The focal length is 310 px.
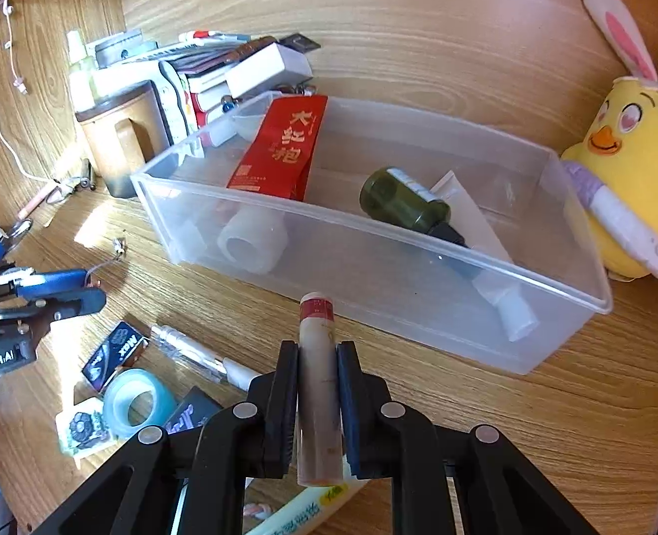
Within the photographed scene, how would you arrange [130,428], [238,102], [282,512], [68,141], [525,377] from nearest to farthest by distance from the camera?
[282,512]
[130,428]
[525,377]
[238,102]
[68,141]

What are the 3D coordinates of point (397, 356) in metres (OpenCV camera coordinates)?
(0.038, 0.048, 0.159)

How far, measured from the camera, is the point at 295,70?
0.279 meters

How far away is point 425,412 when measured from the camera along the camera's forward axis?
136 millimetres

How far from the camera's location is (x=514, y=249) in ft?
0.695

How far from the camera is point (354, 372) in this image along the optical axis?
97mm

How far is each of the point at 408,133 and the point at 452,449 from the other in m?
0.228

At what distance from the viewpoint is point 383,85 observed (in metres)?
0.300

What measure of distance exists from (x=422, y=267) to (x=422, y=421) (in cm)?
6.5

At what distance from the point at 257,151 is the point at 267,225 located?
118mm

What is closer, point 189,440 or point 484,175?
point 189,440

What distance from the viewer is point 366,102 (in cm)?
22.5

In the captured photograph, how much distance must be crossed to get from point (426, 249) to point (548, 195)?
0.498 feet

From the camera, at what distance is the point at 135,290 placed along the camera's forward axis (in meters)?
0.194

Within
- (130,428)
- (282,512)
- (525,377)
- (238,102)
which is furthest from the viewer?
(238,102)

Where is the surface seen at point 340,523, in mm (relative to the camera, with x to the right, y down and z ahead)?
(7, 111, 100)

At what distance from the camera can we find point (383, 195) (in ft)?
0.621

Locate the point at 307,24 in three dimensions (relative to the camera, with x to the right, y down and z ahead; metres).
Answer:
(-0.020, -0.283, 0.275)

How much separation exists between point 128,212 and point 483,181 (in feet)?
1.105

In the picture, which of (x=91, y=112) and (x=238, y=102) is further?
(x=238, y=102)

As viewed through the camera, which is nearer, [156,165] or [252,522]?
[252,522]

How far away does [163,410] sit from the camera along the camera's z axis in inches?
4.80

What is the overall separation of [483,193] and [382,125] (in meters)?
0.102
